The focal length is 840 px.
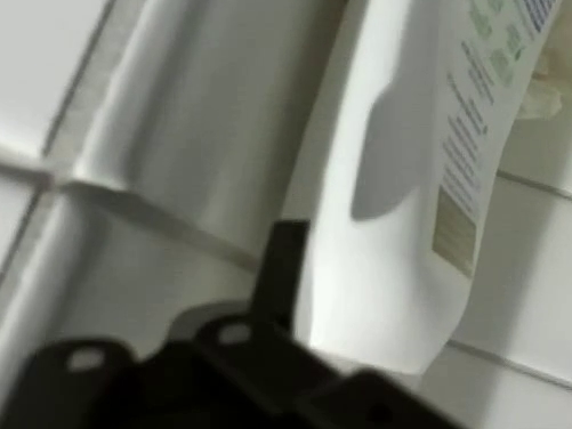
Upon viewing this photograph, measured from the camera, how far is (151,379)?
0.383 ft

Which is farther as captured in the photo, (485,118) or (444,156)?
(485,118)

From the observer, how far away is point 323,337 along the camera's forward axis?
0.584ft

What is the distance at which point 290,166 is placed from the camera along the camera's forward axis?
19.7 centimetres

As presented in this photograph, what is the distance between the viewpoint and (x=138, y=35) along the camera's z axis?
12.5 centimetres

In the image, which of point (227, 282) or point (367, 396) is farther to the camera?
point (227, 282)

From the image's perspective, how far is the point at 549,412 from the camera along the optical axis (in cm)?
31.8

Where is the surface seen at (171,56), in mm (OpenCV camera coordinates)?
(-17, -24, 130)

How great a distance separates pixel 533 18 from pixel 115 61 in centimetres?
14.8

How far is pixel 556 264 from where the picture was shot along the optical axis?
1.063ft

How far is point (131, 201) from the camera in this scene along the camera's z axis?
5.21 inches

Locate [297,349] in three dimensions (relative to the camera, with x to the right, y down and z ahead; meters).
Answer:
(0.002, 0.018, 0.113)

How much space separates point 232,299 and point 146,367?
0.247ft

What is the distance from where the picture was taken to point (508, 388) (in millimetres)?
322

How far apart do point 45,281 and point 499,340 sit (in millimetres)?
238

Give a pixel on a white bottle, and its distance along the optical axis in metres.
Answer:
[442, 99], 0.187 metres

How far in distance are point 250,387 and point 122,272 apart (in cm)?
4.1
